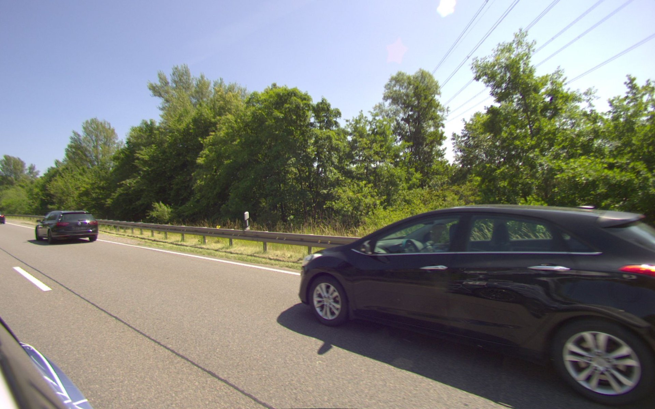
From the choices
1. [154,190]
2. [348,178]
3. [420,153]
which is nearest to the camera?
[348,178]

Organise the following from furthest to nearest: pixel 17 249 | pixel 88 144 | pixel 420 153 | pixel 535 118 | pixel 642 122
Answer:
pixel 88 144 > pixel 420 153 > pixel 17 249 > pixel 535 118 > pixel 642 122

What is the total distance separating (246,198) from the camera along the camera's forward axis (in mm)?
22981

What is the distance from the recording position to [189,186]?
3191 cm

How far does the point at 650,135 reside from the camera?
10309mm

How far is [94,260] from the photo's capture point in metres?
10.2

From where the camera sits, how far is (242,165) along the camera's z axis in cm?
2278

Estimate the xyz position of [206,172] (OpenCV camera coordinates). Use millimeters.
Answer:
(-8046, -2078, 23696)

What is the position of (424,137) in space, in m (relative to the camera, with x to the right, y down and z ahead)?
(6.96, -4.32, 23.13)

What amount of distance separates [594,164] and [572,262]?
304 inches

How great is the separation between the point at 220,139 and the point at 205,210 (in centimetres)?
518

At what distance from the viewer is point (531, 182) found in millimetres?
10501

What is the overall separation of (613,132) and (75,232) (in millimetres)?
19107

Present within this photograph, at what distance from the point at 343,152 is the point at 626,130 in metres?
14.4

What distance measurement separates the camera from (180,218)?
2782 centimetres

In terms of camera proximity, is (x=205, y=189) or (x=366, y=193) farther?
(x=205, y=189)

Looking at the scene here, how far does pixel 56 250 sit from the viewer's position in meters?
13.1

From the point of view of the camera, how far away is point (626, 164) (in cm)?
743

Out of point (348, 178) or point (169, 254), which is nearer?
point (169, 254)

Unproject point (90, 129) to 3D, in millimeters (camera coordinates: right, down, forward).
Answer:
(-48457, -15043, 71002)

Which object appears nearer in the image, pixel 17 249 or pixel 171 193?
pixel 17 249

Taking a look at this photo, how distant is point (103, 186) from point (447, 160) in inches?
1558

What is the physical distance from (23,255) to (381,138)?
17059mm
